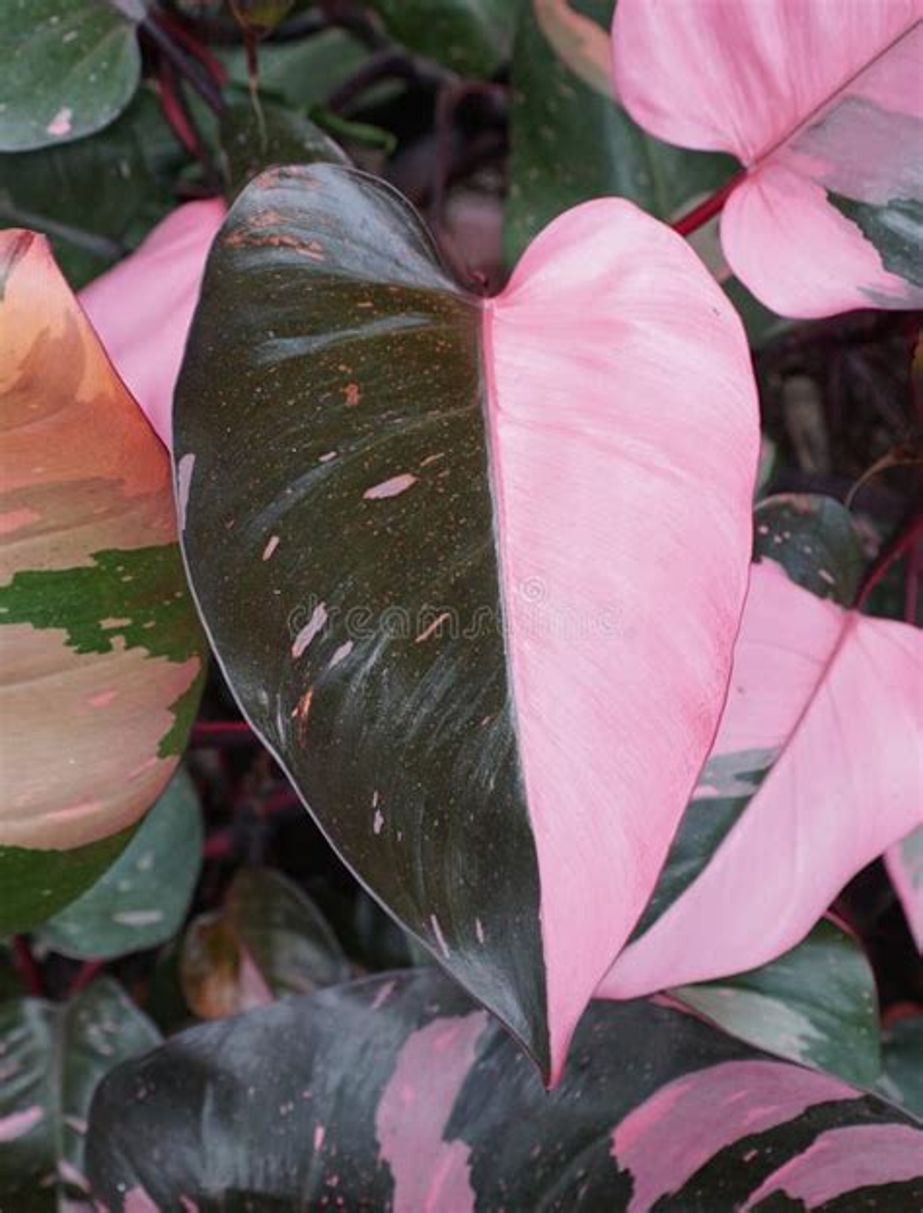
Operator: What's the camera's distance to the large heart-shaped leaf at <472, 555> (metres)?
Robot: Depth: 0.35 m.
Operator: Give your best guess for how wide the large heart-shaped leaf at <472, 555> is. [metres]
Robot: Looks like 0.10 m.
Operator: Give me a length estimate for the large heart-shaped leaf at <472, 555>. [metres]
Robot: I'd say 0.17 m.
